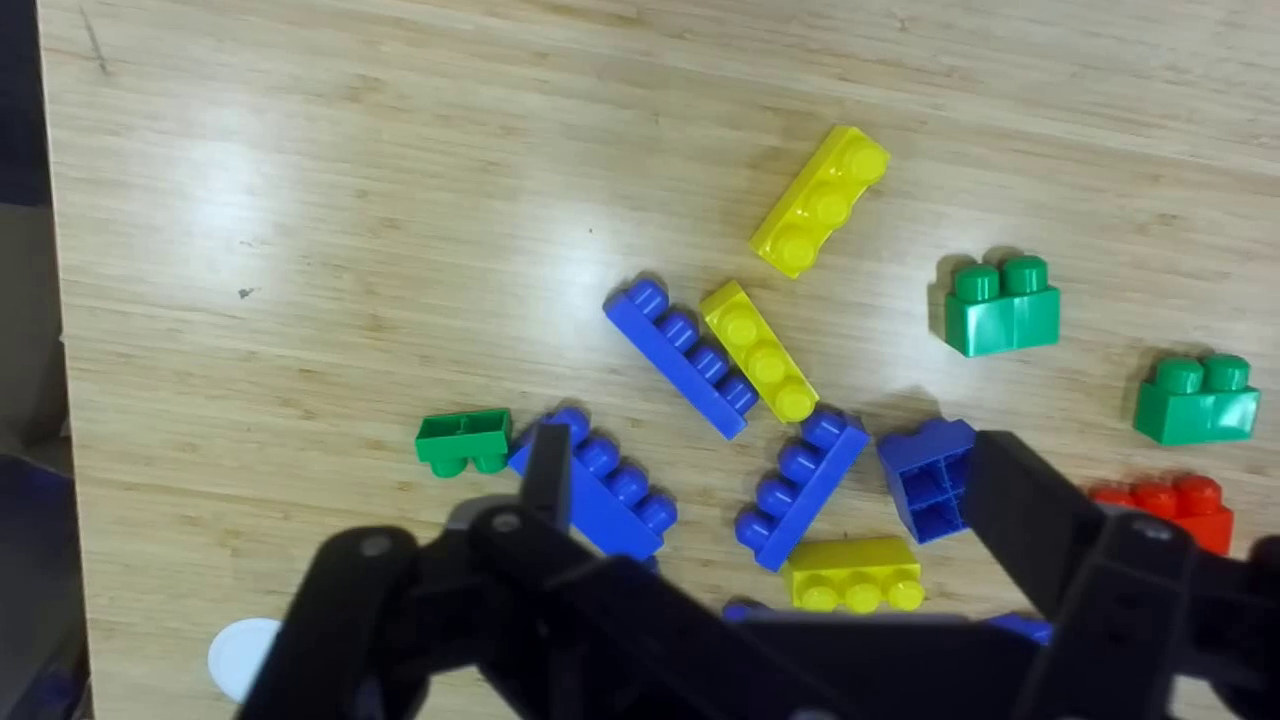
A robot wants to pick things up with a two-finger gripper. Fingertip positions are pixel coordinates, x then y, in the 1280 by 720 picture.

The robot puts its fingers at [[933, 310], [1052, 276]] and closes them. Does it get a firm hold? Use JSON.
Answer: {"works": true}

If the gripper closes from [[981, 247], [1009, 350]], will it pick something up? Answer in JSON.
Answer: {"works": true}

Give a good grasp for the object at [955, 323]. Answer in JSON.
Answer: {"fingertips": [[944, 350], [1040, 253]]}

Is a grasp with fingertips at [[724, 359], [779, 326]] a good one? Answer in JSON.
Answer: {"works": true}

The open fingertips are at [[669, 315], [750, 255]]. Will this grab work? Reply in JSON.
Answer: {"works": false, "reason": "slips"}

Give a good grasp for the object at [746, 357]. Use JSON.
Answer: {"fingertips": [[726, 375], [791, 331]]}

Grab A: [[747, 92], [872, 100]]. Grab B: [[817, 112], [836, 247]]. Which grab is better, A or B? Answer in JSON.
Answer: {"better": "B", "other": "misses"}

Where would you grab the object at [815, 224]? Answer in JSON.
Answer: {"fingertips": [[798, 136], [839, 245]]}

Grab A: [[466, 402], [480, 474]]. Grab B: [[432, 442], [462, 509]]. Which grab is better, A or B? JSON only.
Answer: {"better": "A", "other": "finger_hits_object"}

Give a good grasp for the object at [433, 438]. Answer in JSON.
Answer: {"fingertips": [[451, 391], [497, 486]]}

